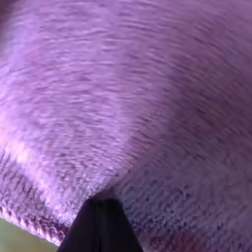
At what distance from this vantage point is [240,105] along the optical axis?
3.24 inches

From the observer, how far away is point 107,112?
86 millimetres

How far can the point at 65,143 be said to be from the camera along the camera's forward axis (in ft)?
0.293

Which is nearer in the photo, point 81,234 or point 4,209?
point 81,234

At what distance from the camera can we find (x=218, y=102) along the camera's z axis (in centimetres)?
8.3

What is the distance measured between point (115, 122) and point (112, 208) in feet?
0.077

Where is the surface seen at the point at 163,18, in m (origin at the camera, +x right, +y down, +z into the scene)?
(0.009, -0.026, 0.076)

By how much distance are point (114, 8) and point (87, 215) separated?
0.053 meters

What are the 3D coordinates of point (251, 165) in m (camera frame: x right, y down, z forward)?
(0.033, 0.010, 0.087)

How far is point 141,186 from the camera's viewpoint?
92 mm

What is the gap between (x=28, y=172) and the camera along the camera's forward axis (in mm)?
94

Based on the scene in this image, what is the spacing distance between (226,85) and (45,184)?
0.058 meters

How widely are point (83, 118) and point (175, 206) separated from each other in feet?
0.120

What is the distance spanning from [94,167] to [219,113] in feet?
0.122

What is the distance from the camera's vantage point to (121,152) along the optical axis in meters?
0.089

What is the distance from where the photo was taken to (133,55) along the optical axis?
79mm

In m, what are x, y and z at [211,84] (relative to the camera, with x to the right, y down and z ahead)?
(0.021, -0.010, 0.081)

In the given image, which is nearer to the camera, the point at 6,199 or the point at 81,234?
the point at 81,234

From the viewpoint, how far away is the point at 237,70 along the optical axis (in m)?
0.079
